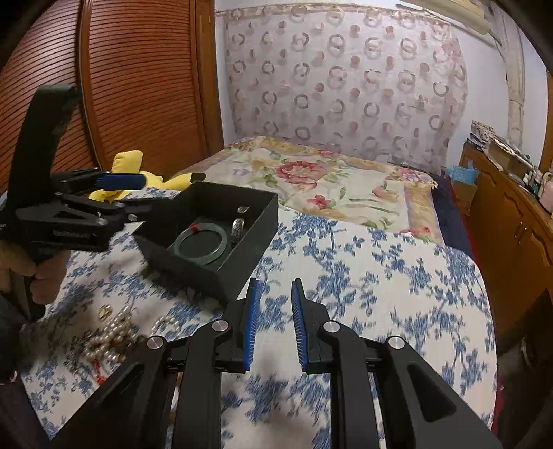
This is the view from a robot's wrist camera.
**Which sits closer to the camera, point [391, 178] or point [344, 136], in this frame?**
Point [391, 178].

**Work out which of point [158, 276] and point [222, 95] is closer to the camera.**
Point [158, 276].

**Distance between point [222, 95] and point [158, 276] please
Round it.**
7 ft.

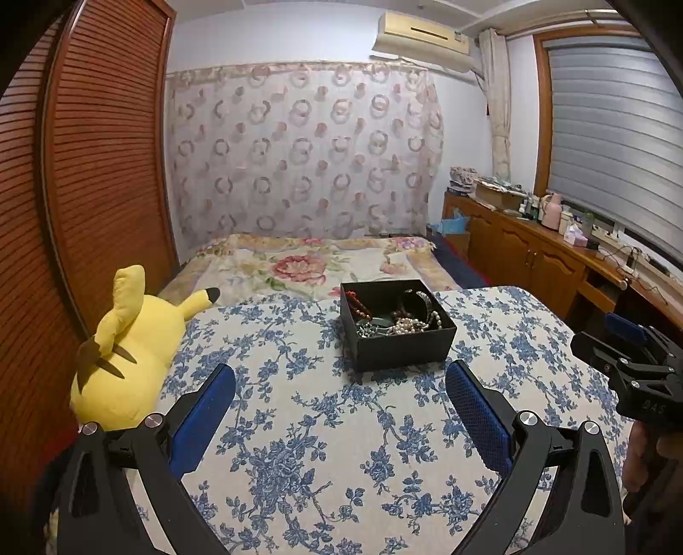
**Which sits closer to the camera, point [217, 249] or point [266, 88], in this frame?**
Point [217, 249].

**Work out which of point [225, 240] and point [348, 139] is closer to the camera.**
Point [225, 240].

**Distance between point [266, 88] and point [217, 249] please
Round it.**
5 ft.

